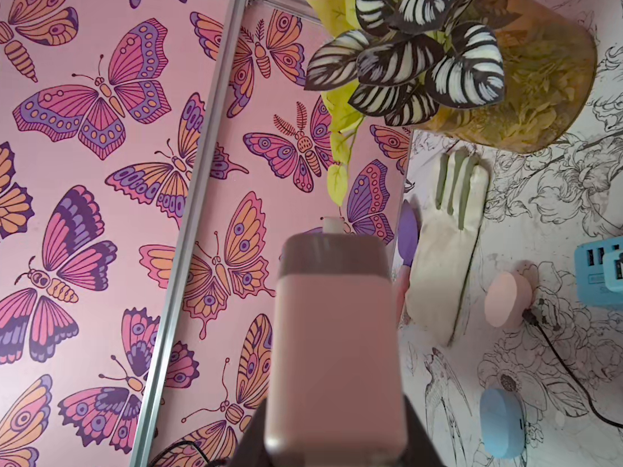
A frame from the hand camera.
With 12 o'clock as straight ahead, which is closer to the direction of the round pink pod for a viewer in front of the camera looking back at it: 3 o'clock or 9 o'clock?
9 o'clock
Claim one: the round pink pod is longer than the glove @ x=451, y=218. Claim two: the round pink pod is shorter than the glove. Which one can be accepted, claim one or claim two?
claim two
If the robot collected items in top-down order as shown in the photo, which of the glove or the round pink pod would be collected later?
the round pink pod
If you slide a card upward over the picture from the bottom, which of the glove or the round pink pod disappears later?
the glove
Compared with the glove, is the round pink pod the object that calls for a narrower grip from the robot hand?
yes
